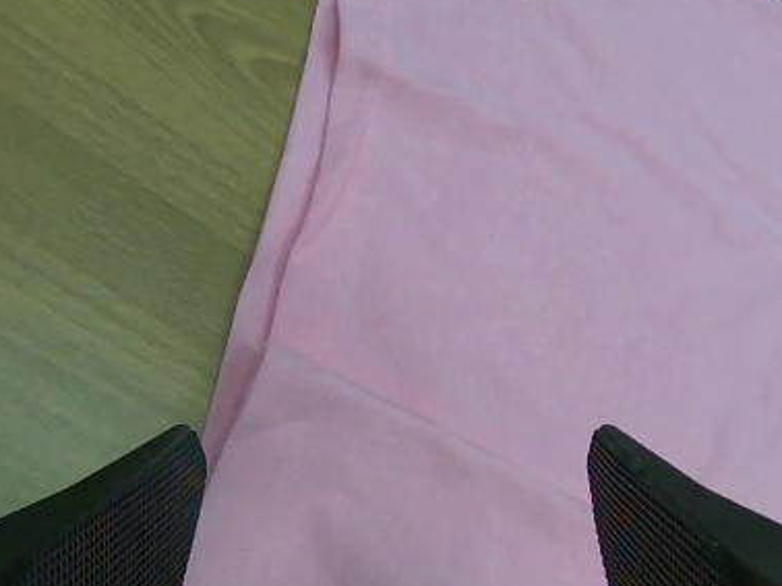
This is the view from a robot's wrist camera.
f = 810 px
**what sideways move puts the gripper in line with the pink cloth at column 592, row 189 in inches?**
Right 2.7 inches

